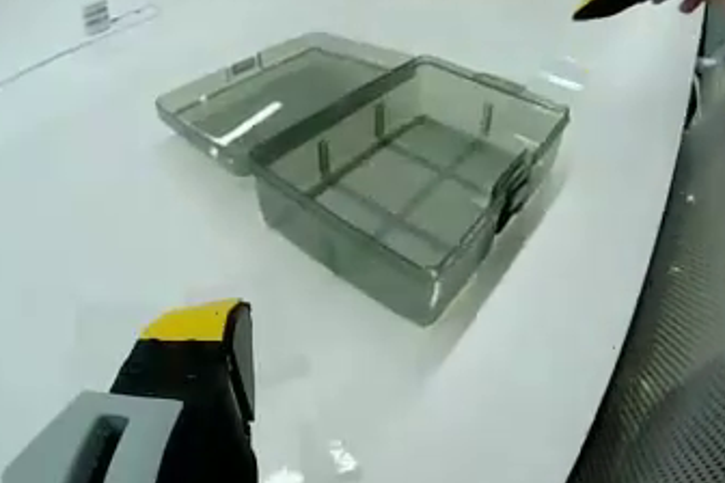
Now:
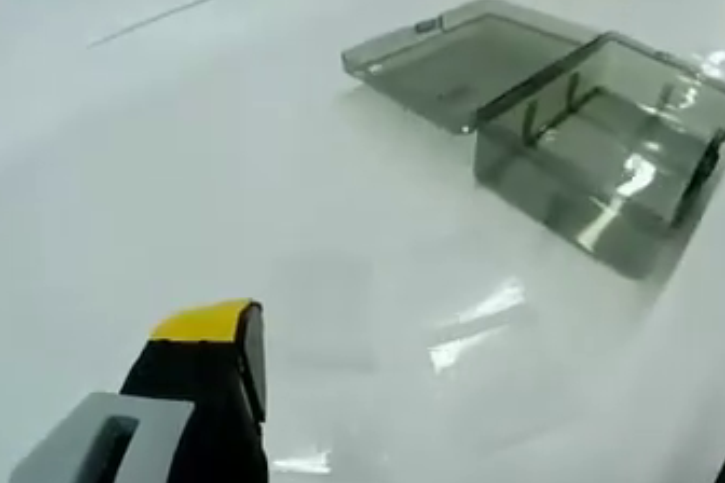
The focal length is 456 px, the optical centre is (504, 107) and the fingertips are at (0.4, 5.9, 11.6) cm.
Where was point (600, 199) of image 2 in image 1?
[384, 238]
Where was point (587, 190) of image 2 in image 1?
[371, 230]
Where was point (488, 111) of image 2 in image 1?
[266, 151]
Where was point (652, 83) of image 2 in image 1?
[472, 106]
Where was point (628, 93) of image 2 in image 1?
[452, 120]
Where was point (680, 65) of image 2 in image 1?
[501, 85]
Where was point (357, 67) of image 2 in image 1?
[169, 114]
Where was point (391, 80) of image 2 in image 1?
[201, 125]
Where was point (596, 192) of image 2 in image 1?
[381, 231]
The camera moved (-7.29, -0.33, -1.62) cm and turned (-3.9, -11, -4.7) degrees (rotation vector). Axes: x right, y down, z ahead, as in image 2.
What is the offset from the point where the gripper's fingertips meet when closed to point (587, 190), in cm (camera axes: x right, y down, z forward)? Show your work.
In image 1: (371, 230)
Lens distortion: too large to triangulate
Estimated depth ≈ 20.5 cm
Right of the camera ≈ 3.9 cm
Down from the camera ≈ 3.9 cm
Offset = (right, down, depth) - fingertips = (3.9, 3.9, 20.5) - (0.4, 5.9, 11.6) = (3.5, -2.0, 8.9) cm
Would the fingertips close on that exact spot? no
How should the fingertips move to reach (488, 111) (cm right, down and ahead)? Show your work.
In image 1: (266, 151)
Lens distortion: too large to triangulate
Estimated depth ≈ 25.2 cm
Right of the camera = (x - centre x) * depth / focal length = (488 - 504) * 25.2 / 456 = -0.9 cm
Down from the camera = (y - centre y) * depth / focal length = (111 - 107) * 25.2 / 456 = 0.2 cm
Offset = (right, down, depth) - fingertips = (-0.9, 0.2, 25.2) - (0.4, 5.9, 11.6) = (-1.3, -5.7, 13.6) cm
Would the fingertips close on that exact spot? no
